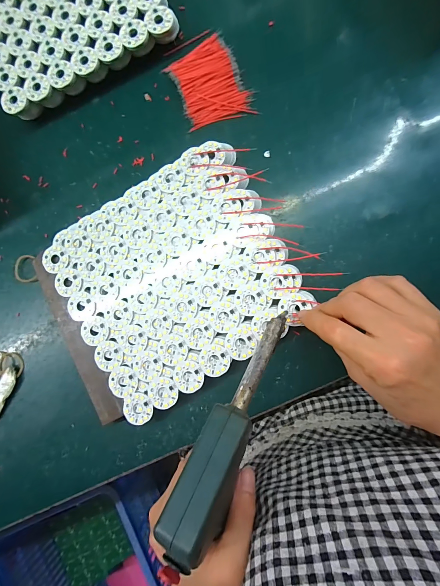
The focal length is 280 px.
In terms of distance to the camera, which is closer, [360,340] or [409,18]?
[360,340]

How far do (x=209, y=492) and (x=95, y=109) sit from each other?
40.5cm

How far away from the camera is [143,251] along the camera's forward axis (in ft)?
0.978

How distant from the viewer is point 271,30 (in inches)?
12.28

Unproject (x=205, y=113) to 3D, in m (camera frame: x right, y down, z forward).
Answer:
(-0.016, -0.203, 0.316)

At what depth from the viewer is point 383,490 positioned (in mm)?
186

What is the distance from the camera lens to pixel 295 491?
8.36 inches

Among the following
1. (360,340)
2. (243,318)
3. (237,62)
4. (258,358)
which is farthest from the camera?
(237,62)

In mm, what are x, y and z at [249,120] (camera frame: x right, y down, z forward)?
(33, -193, 313)

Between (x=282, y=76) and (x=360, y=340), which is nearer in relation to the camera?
(x=360, y=340)

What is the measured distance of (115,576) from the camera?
0.916 m

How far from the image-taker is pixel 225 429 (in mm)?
182

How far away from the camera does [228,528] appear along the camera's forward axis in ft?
0.667

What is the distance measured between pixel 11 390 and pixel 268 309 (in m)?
0.307

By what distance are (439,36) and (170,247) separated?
14.04 inches

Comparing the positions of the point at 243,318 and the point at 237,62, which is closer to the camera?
the point at 243,318

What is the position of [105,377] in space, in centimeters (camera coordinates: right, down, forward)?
(-12.1, 8.9, 29.5)

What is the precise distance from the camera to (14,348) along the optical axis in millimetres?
331

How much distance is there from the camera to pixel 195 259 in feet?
0.951

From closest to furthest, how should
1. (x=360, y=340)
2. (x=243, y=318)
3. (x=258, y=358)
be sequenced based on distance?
1. (x=360, y=340)
2. (x=258, y=358)
3. (x=243, y=318)

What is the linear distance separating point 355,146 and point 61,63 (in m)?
0.335

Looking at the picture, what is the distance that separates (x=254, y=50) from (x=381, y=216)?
233mm

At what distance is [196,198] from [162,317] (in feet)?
0.424
